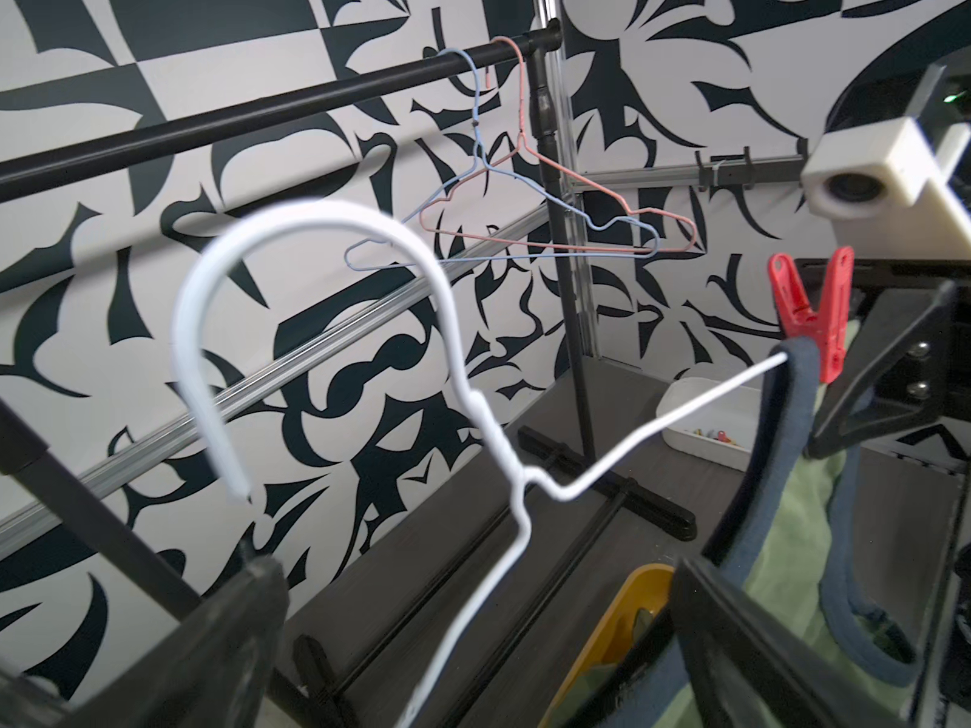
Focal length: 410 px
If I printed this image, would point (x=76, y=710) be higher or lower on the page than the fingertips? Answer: Lower.
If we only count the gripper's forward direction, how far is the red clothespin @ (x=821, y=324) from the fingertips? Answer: 9.7 centimetres.
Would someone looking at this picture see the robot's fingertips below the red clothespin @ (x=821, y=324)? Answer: Yes.
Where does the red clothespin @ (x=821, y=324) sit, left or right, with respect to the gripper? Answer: Right.
